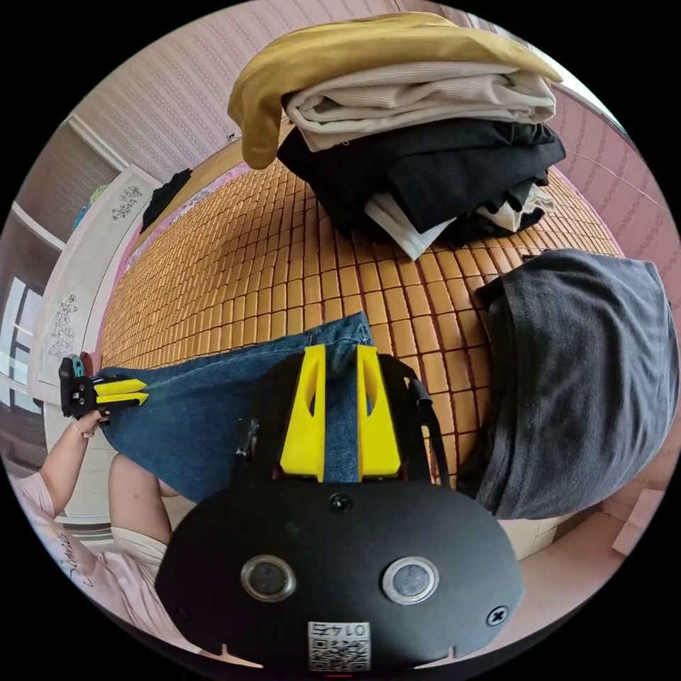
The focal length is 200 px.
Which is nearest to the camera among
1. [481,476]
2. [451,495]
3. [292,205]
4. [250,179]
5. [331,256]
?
[451,495]

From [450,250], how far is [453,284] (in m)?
0.05

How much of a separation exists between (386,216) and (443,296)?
10.8cm

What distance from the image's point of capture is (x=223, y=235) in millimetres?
352

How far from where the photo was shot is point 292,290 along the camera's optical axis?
24.3 cm

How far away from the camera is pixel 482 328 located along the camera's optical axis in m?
0.17

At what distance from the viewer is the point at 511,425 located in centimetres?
11.6

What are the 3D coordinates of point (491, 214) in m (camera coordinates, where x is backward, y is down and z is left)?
(-0.145, -0.139, -0.159)

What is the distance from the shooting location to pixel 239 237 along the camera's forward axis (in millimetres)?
327

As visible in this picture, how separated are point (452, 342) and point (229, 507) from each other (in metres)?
0.20

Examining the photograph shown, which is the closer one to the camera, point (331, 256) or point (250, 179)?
point (331, 256)

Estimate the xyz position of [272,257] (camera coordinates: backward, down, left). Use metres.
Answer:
(-0.277, -0.136, 0.107)

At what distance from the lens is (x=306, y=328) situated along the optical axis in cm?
22.2

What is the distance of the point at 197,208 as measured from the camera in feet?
1.60

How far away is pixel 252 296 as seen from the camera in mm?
261

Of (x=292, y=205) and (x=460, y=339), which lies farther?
(x=292, y=205)

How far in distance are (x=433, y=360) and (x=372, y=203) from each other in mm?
186

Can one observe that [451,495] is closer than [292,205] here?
Yes

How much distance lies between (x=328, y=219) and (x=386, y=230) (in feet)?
0.39

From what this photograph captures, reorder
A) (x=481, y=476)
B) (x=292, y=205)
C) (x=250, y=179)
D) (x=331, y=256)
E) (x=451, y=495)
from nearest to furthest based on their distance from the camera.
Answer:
1. (x=451, y=495)
2. (x=481, y=476)
3. (x=331, y=256)
4. (x=292, y=205)
5. (x=250, y=179)

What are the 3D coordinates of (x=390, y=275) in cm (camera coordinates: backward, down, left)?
(-21.3, -8.0, -5.5)

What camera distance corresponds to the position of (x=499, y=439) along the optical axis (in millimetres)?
118

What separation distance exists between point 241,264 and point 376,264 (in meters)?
0.23
